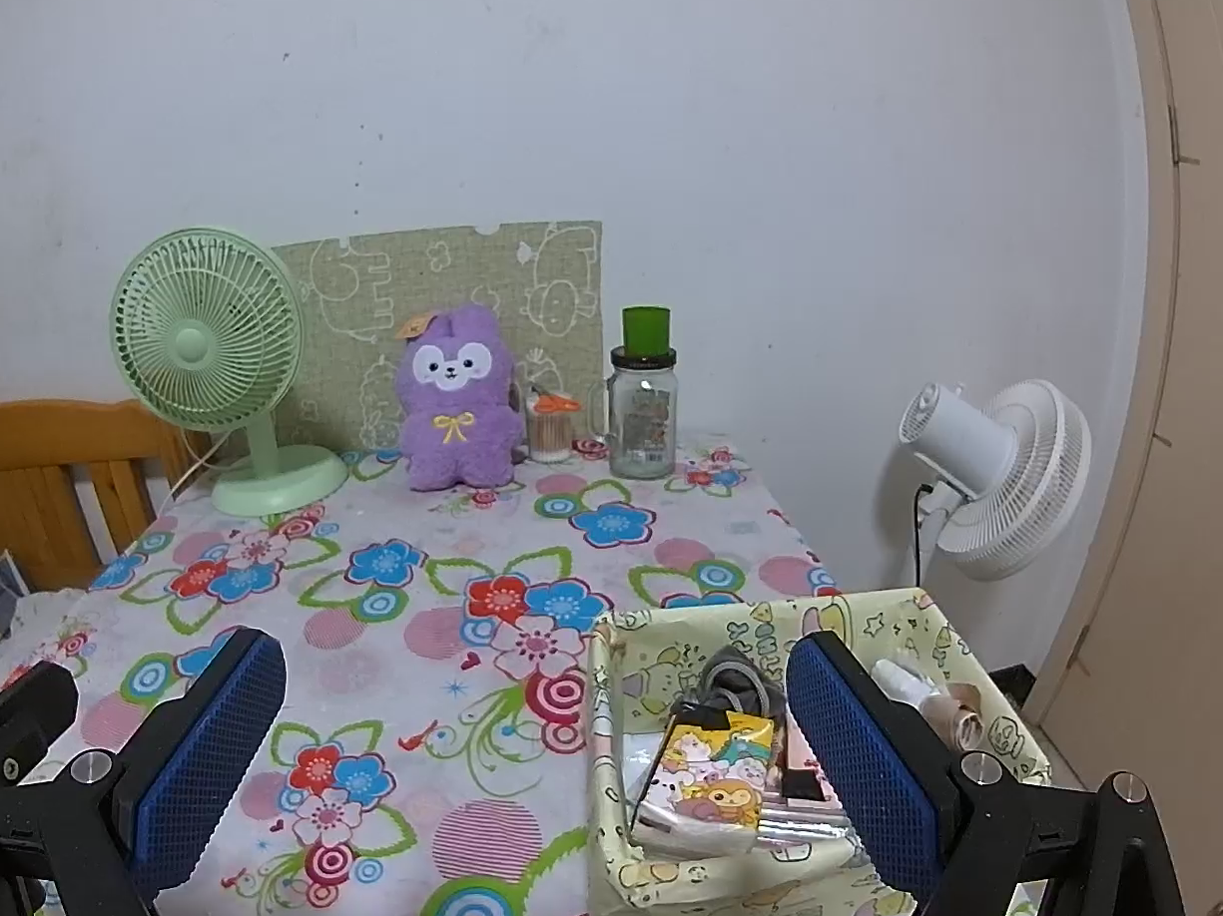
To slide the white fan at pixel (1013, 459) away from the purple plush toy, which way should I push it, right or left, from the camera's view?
right
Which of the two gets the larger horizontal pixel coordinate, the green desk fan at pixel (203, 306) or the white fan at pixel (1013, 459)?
the white fan
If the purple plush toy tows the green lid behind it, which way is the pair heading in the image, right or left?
left
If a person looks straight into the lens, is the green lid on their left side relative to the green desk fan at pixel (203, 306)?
yes
